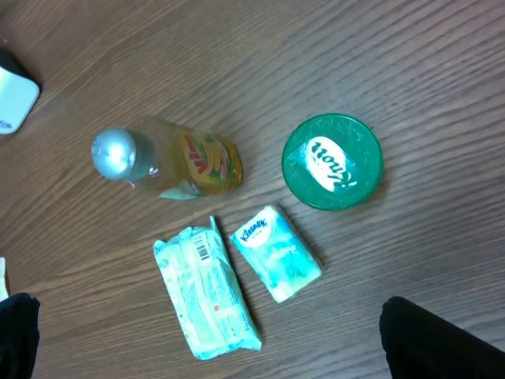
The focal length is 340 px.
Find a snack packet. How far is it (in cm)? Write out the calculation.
Location: (192, 258)
Edge pixels: (182, 231), (227, 351)
Apparent span = sqrt((227 - 182)^2 + (351 - 231)^2) = 128 px
True span ≈ 12.3 cm
Depth = focal length * true span / apparent span = 340 * 12.3 / 128 = 32.7 cm
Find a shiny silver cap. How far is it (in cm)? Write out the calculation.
Location: (121, 154)
Edge pixels: (92, 154), (152, 154)
Apparent span = 152 - 92 = 60 px
True span ≈ 3.5 cm
Depth = focal length * true span / apparent span = 340 * 3.5 / 60 = 19.8 cm
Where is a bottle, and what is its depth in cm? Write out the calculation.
Location: (177, 162)
Edge pixels: (157, 194), (177, 126)
Apparent span = sqrt((177 - 157)^2 + (194 - 126)^2) = 71 px
True span ≈ 5.0 cm
Depth = focal length * true span / apparent span = 340 * 5.0 / 71 = 23.9 cm
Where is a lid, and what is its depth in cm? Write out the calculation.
Location: (331, 156)
Edge pixels: (282, 162), (382, 162)
Apparent span = 382 - 282 = 100 px
True span ≈ 6.3 cm
Depth = focal length * true span / apparent span = 340 * 6.3 / 100 = 21.4 cm
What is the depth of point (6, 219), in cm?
48.3
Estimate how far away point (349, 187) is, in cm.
21.9
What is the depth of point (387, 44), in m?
0.284
